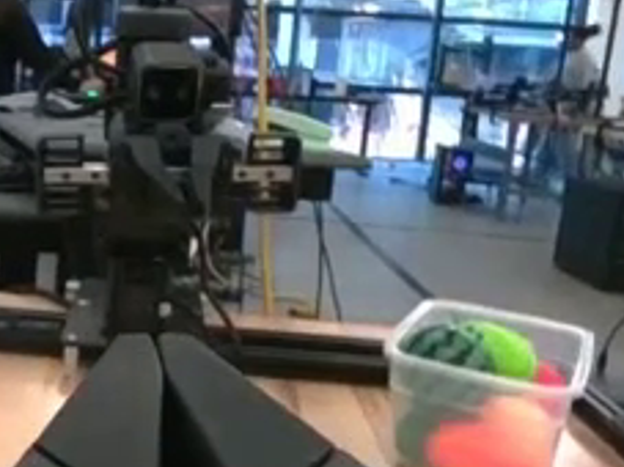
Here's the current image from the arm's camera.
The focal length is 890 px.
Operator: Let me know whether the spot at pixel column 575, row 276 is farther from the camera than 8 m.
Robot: no
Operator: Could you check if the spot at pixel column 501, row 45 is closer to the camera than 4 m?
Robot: no
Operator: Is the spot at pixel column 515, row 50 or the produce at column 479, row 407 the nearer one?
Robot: It looks like the produce at column 479, row 407 is nearer.
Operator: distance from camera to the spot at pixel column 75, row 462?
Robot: I'd estimate 0.07 m.
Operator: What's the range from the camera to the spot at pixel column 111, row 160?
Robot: About 0.59 m from the camera.
